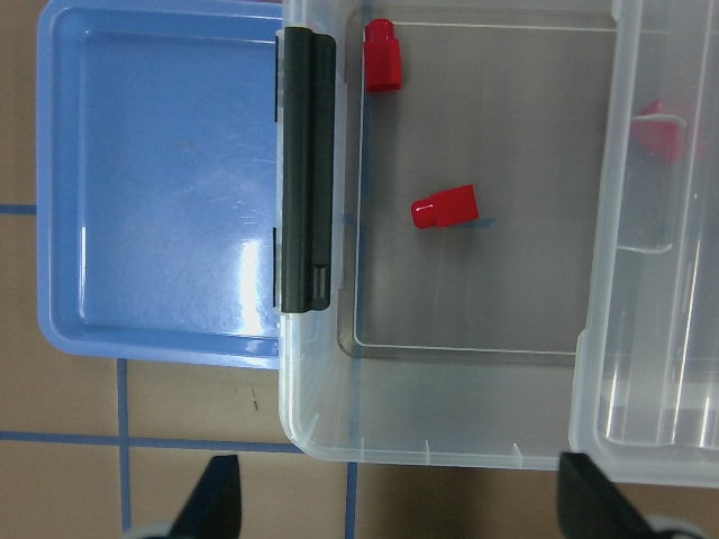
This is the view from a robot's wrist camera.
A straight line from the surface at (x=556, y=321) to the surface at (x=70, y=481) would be 0.527 metres long.
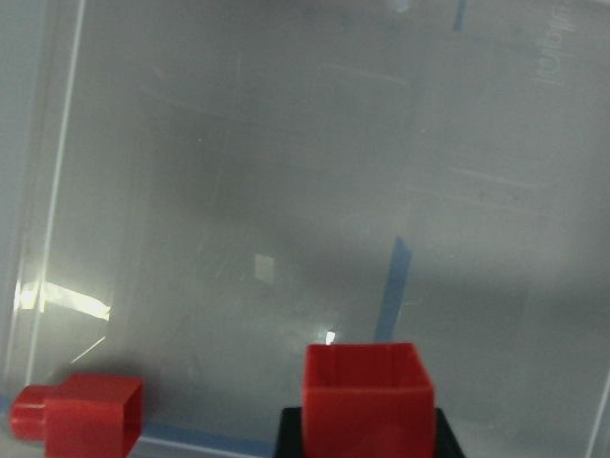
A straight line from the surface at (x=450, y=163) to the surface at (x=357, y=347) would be 0.147 metres long.
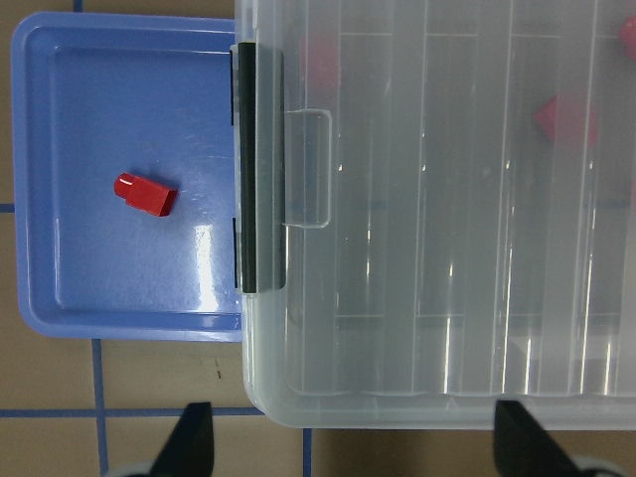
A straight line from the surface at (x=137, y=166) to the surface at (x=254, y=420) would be 0.315 metres long.
